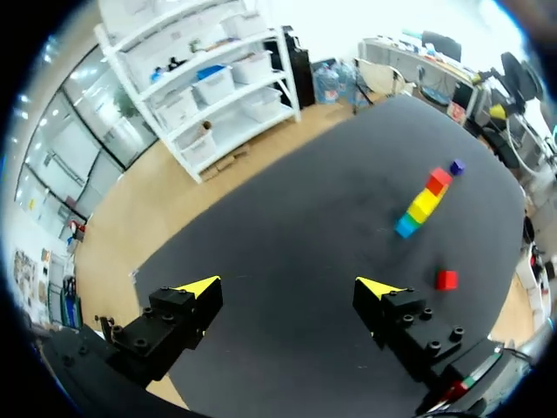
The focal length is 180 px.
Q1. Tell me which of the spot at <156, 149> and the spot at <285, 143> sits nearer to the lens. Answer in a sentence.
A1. From the camera's viewpoint, the closer of the spot at <156, 149> and the spot at <285, 143> is the spot at <285, 143>.

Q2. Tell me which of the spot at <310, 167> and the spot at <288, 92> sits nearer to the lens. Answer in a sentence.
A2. From the camera's viewpoint, the closer of the spot at <310, 167> and the spot at <288, 92> is the spot at <310, 167>.

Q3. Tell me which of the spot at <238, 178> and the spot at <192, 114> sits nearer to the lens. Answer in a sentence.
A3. From the camera's viewpoint, the closer of the spot at <238, 178> and the spot at <192, 114> is the spot at <192, 114>.

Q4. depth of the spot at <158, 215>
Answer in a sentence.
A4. Looking through the camera, the spot at <158, 215> is about 4.7 ft away.

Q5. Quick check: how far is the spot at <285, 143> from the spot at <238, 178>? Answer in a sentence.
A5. The segment joining the spot at <285, 143> and the spot at <238, 178> has a length of 1.7 ft.

